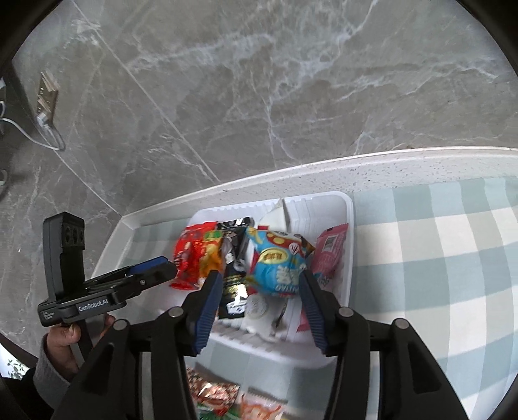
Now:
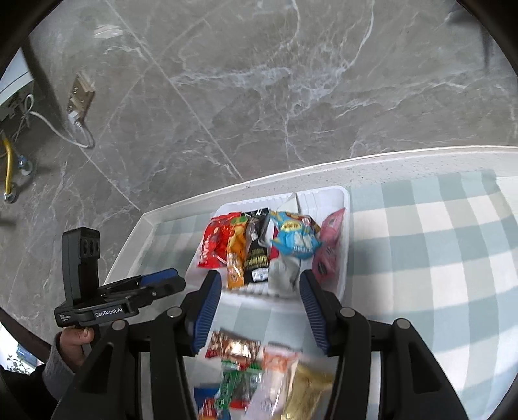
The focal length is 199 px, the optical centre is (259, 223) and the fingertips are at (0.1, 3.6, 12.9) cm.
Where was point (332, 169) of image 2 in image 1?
[330, 169]
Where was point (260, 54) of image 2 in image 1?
[230, 19]
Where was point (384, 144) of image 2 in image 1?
[399, 138]
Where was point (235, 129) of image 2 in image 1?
[204, 120]
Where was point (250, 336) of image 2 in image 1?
[228, 377]
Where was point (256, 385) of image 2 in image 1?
out of view
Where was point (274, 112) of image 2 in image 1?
[252, 95]
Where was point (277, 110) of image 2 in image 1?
[256, 92]
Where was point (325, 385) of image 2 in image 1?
out of view
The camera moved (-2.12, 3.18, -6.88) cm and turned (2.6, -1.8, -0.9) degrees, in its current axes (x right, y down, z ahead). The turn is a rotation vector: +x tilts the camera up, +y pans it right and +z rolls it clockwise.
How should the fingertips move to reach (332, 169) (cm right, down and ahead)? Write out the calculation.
Same point in image 1: (330, 169)
Lens distortion: too large to triangulate
Depth by eye ≈ 29.2 cm
Right of the camera ≈ 11.5 cm
Down from the camera ≈ -8.5 cm
Offset = (right, down, depth) - fingertips = (11.5, -8.5, 29.2) - (0.1, 3.6, 12.9) = (11.4, -12.1, 16.3) cm
Between the fingers? no
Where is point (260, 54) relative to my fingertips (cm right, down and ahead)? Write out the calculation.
Same point in image 1: (230, 19)
Lens distortion: too large to triangulate
Depth by eye ≈ 18.6 cm
Right of the camera ≈ 0.0 cm
Down from the camera ≈ -21.6 cm
Offset = (right, down, depth) - fingertips = (0.0, -21.6, 18.6) - (0.1, 3.6, 12.9) = (-0.1, -25.2, 5.7) cm
Between the fingers? no
